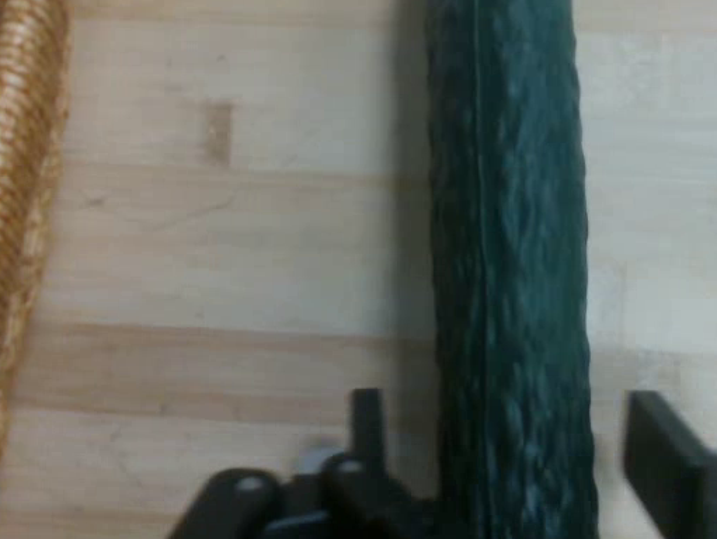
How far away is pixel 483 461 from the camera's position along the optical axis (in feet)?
0.56

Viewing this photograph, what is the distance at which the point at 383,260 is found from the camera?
231 millimetres

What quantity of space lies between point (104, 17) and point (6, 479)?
13.6 centimetres

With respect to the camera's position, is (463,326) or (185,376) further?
(185,376)

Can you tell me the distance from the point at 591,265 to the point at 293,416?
8.9 cm

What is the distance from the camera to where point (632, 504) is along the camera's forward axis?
0.21 m

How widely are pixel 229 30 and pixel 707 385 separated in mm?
167

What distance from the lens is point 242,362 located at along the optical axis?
22.4 centimetres

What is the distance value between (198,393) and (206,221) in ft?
0.16

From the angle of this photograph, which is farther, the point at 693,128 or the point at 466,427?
the point at 693,128

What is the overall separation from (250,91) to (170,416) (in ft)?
0.31

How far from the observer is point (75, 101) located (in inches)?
9.84

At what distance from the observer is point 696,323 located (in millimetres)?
222

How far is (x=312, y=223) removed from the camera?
0.772ft

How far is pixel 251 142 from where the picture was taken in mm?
244

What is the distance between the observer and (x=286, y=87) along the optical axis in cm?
24.9

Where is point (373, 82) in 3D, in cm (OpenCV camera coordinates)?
(0.5, -5.5, 24.8)

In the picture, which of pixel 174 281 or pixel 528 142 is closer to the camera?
pixel 528 142

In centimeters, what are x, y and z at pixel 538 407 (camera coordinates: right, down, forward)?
(3.6, 2.8, 17.1)

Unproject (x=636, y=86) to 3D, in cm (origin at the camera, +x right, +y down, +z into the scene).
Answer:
(7.9, -5.2, 24.4)
